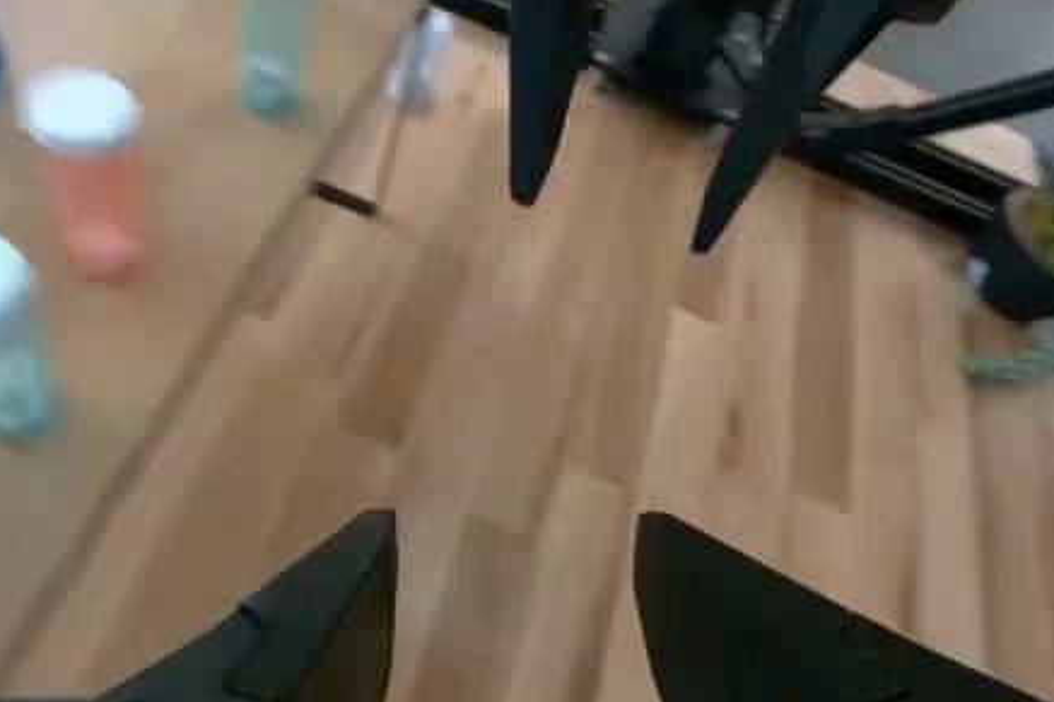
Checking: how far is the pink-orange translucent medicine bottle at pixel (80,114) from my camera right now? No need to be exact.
20 centimetres
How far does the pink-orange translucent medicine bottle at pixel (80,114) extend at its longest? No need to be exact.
6 centimetres
